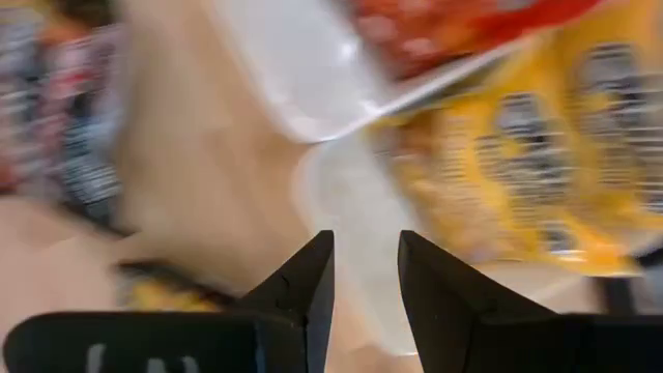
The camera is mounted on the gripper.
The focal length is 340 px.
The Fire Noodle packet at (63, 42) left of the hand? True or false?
True
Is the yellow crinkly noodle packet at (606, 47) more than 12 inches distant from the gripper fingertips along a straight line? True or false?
False
